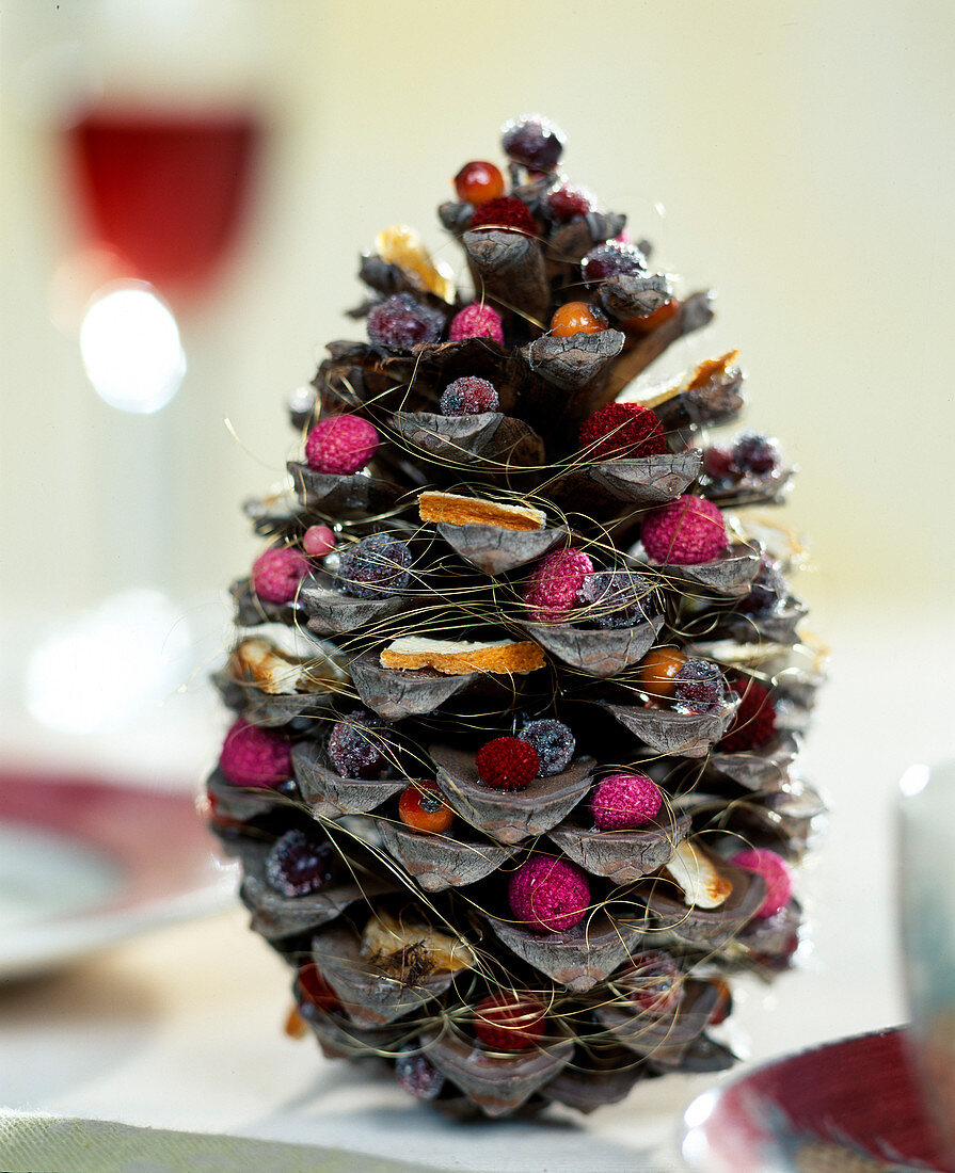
checking depth order, the point at column 137, row 507 or the sugared pink berry at column 684, row 531 nearer the camera?
Answer:
The sugared pink berry at column 684, row 531
Not the pixel distance, the real one: how far is the sugared pink berry at column 684, row 531 from the dark blue sugared berry at column 615, row 598, in centimetres?
Answer:
Approximately 1.9 cm
What depth would a depth sensor at the camera report for the dark blue sugared berry at column 615, row 598, in centimetres?
Answer:
Approximately 25.7 cm
Determine whether the decorated pine cone is positioned farther from the camera than the red wine in glass. Yes or no?
Answer:
No
What's the length of the vector from the pale dried fruit piece at column 462, row 655 to the decorated pine cone at column 518, row 673, in centimetres?
Answer:
Approximately 1.0 cm
How far off is the red wine in glass at column 166, row 187 from the sugared red berry at column 622, row 433, in centimetres?
Answer:
Approximately 34.8 cm
